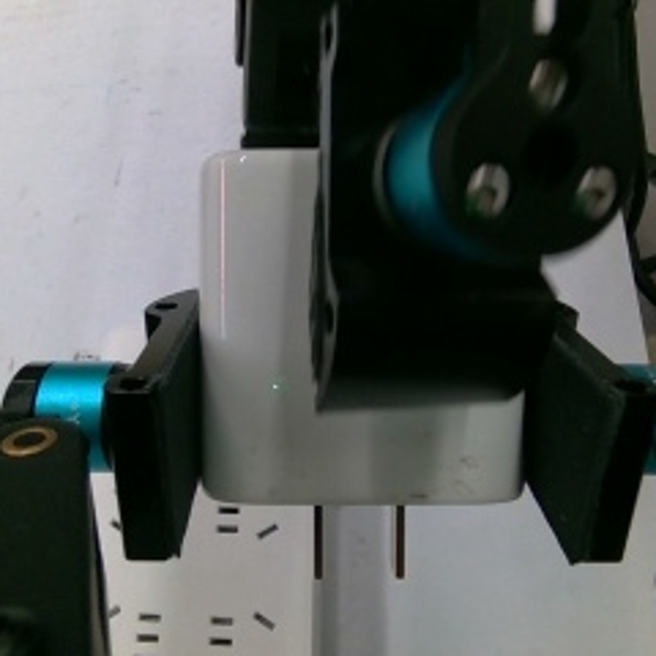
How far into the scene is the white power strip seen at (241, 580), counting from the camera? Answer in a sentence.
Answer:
From the viewpoint of this photo, the white power strip seen at (241, 580) is 20.1 centimetres away.
